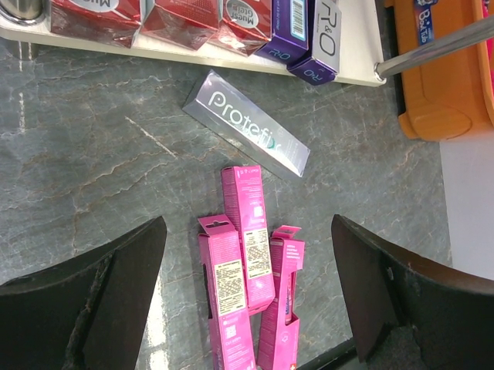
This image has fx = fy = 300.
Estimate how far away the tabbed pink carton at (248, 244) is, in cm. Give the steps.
Physical span ≈ 17.2 cm
Opposite edges: (240, 166), (256, 312)
Apparent span = √((256 − 240)² + (312 − 166)²) = 147 px
Depth = focal length × physical span ÷ apparent span = 300 × 17.2 ÷ 147 = 35.1 cm
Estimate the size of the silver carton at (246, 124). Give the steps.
Physical span ≈ 17.0 cm
Opposite edges: (194, 87), (305, 166)
Apparent span = √((305 − 194)² + (166 − 87)²) = 136 px
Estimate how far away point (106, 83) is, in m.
0.296
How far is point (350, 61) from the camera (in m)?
0.435
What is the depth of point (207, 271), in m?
0.325
